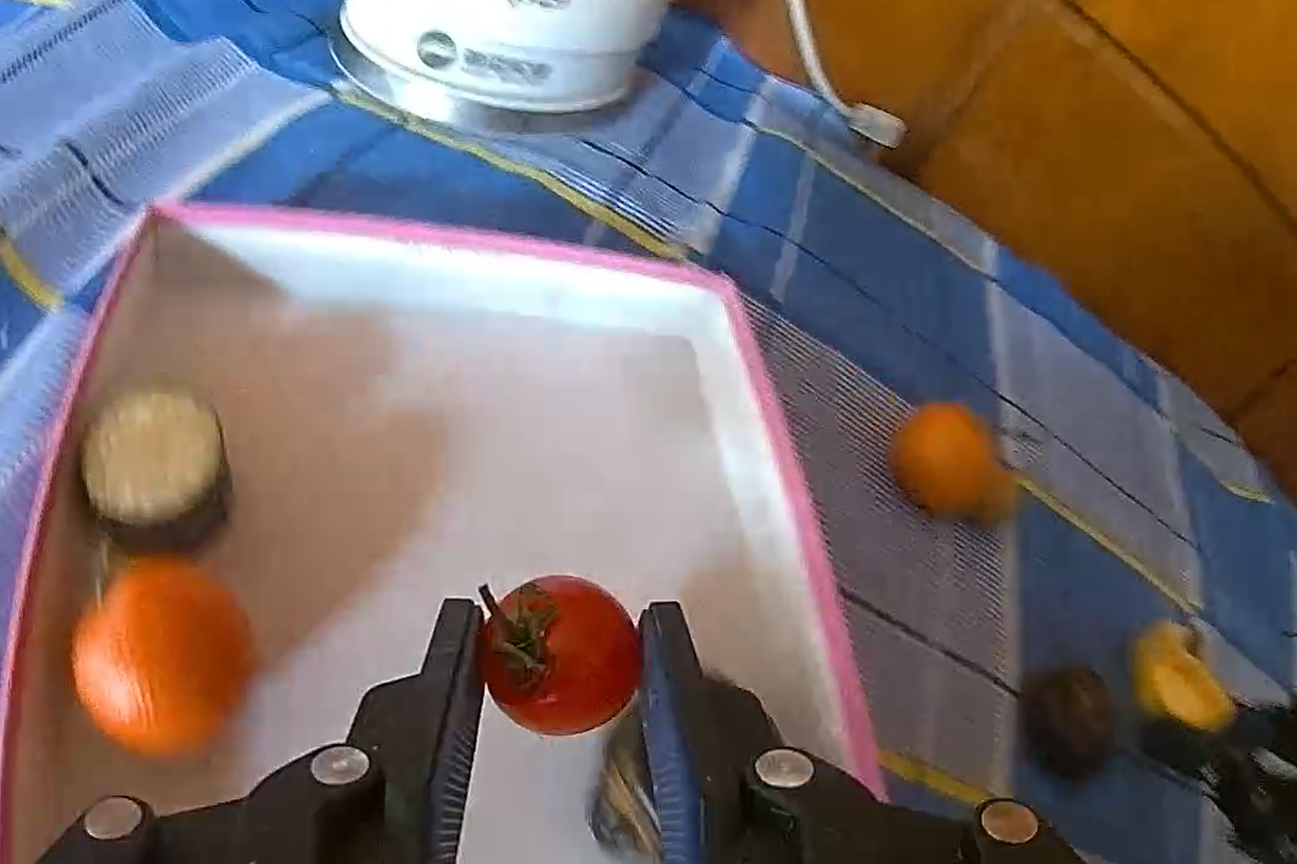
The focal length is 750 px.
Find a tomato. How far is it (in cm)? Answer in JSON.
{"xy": [559, 655], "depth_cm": 11.0}
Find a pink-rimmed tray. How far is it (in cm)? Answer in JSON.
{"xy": [441, 257], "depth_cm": 22.3}
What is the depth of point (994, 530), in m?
0.27
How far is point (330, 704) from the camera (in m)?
0.16
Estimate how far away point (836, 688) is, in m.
0.17
